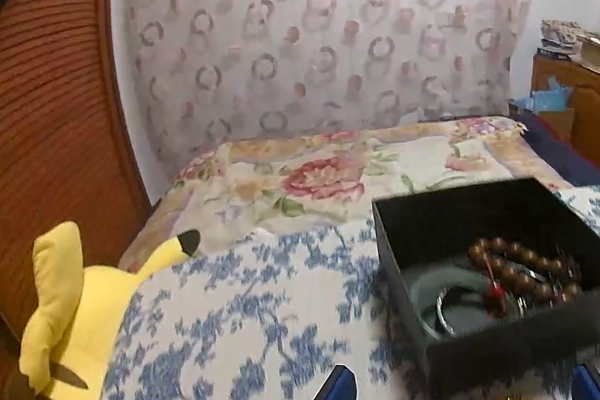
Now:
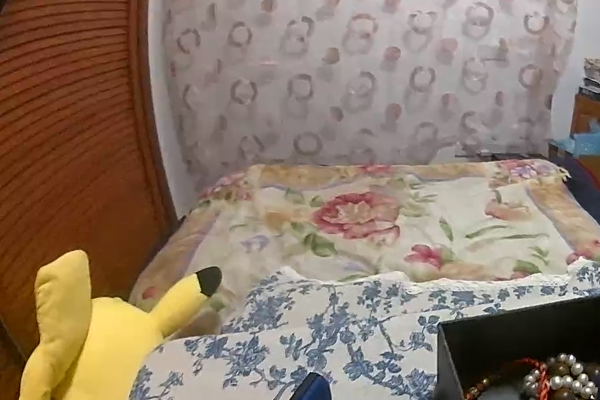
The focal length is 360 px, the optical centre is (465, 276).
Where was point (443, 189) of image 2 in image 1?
[405, 149]
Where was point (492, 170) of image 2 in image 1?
[452, 128]
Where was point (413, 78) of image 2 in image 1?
[373, 49]
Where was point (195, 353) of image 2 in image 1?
[181, 272]
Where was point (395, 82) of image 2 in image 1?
[355, 54]
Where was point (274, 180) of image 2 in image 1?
[243, 155]
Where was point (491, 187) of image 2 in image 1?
[450, 143]
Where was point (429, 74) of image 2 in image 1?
[387, 44]
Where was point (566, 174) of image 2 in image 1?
[524, 128]
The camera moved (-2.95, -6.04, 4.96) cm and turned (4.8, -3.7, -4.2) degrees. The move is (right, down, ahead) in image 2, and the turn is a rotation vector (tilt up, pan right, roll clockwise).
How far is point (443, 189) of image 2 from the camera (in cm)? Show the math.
In image 1: (405, 149)
Lens distortion: too large to triangulate
Estimated depth ≈ 114.5 cm
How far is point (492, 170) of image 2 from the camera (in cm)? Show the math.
In image 1: (452, 128)
Lens distortion: too large to triangulate
Estimated depth ≈ 129.6 cm
